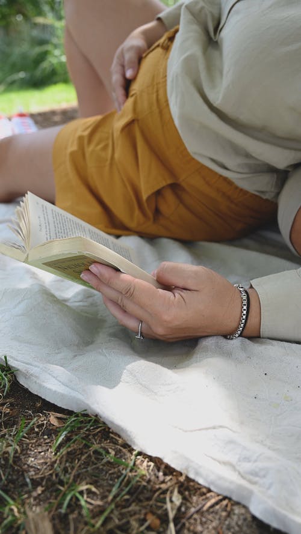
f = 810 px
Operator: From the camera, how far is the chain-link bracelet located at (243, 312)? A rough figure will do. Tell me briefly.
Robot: About 86 cm from the camera.
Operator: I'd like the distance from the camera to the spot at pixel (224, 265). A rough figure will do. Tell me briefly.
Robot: Approximately 106 cm.
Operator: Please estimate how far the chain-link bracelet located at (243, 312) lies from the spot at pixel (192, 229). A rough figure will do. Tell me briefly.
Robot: Around 27 cm, point to point.
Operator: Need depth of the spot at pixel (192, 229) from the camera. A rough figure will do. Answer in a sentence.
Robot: The spot at pixel (192, 229) sits about 111 cm away.
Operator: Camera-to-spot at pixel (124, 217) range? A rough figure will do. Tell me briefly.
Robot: 111 cm or so.
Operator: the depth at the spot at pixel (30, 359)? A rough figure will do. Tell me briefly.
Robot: Close to 83 cm.
